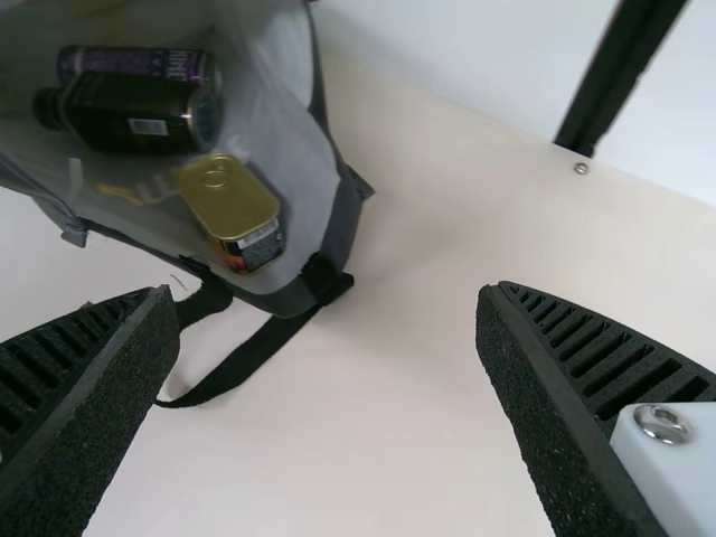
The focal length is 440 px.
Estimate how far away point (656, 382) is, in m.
0.075
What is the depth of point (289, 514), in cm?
28.1
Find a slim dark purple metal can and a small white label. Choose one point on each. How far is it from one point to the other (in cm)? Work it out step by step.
Slim dark purple metal can: at (129, 64), depth ≈ 40.5 cm
Small white label: at (148, 126), depth ≈ 39.0 cm
Gap across the image ≈ 6.9 cm
Depth gap = 40.5 - 39.0 = 1.5 cm
Total distance = √(gap across the image² + depth gap²) = √(6.9² + 1.5²) = 7.1 cm
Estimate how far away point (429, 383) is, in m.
0.322
